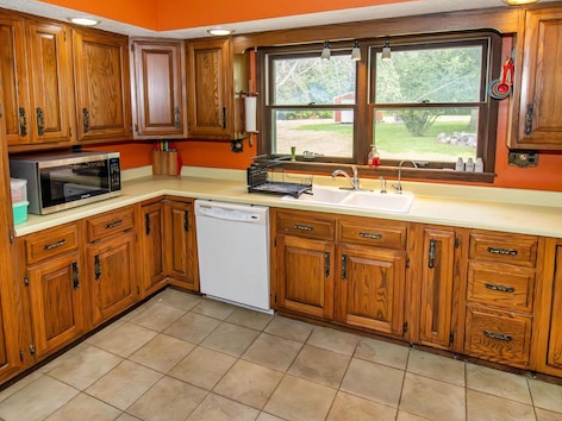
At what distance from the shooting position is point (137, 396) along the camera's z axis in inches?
96.6

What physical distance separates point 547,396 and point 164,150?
3494 mm

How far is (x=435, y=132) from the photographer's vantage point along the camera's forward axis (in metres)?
3.38

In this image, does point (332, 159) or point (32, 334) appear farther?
point (332, 159)

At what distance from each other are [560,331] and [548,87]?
1.38 metres

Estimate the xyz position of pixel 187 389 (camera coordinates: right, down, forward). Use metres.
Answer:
(-0.53, 1.01, 2.52)

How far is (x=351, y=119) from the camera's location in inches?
143

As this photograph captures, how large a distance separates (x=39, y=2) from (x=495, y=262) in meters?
3.00

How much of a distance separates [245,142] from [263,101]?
0.38 meters

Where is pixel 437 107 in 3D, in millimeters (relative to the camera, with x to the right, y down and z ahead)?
(1121, -738, 3307)

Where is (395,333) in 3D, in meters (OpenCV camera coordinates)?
(0.75, 0.81, 2.98)

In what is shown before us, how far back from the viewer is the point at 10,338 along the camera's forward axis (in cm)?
246

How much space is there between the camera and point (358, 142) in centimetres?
362

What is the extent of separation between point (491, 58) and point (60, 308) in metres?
3.24

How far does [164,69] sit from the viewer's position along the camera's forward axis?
3.74 m

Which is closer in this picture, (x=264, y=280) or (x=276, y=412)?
(x=276, y=412)

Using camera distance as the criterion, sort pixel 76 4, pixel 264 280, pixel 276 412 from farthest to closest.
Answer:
pixel 264 280, pixel 76 4, pixel 276 412

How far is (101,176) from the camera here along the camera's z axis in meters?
3.18

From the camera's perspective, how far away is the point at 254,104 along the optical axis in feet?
12.2

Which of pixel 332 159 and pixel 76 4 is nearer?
pixel 76 4

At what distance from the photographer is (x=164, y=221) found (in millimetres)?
3687

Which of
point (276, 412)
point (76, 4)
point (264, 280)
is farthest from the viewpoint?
point (264, 280)

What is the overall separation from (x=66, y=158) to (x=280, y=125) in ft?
5.90
